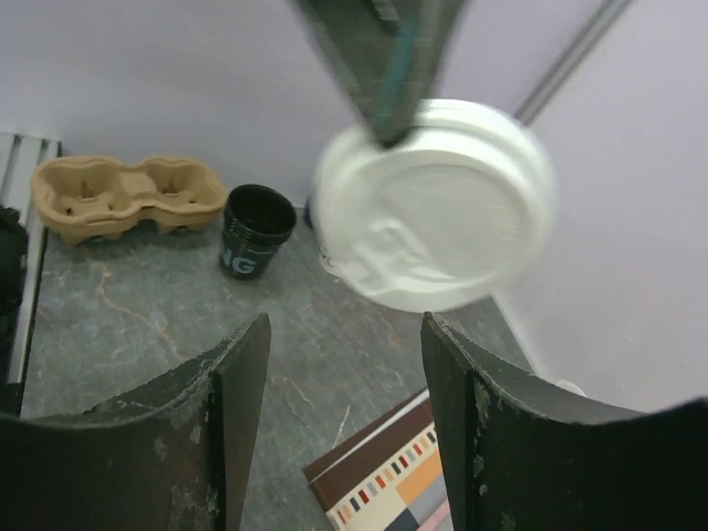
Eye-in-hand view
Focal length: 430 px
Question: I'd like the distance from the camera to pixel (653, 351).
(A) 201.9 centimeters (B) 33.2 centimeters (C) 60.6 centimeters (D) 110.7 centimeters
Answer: (C)

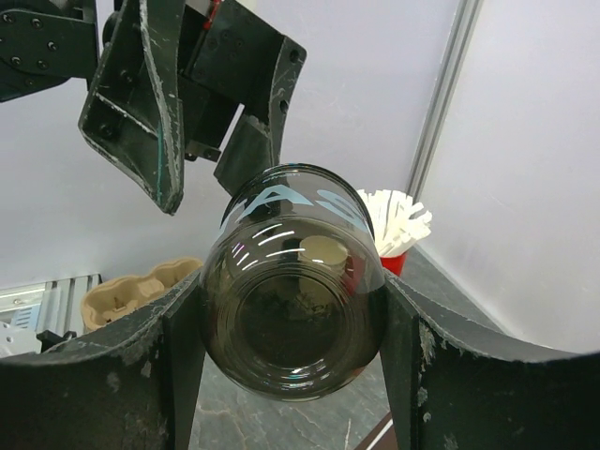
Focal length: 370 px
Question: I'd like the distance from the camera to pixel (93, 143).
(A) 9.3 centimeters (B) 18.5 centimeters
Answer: (B)

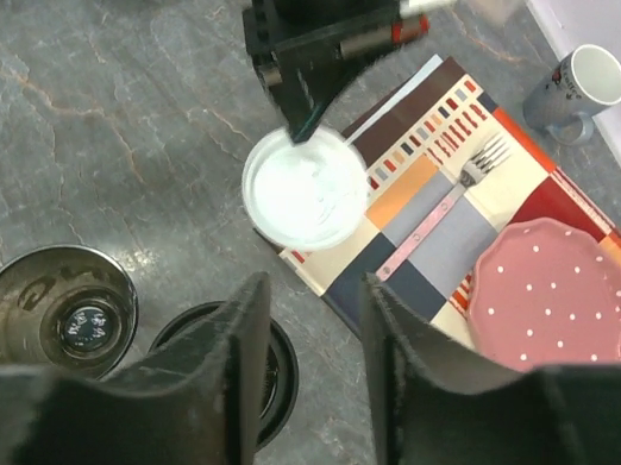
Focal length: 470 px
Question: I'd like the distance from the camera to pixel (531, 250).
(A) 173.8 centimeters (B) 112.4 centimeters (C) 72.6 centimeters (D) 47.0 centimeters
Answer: (D)

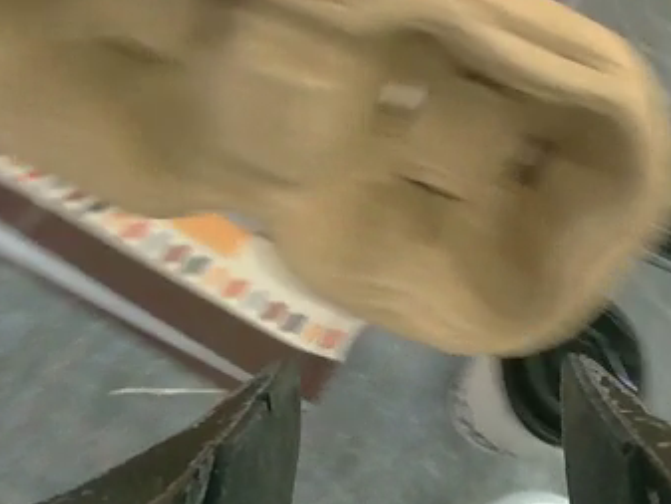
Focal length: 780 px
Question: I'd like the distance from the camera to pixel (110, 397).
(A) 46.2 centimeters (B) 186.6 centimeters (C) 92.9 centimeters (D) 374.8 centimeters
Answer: (A)

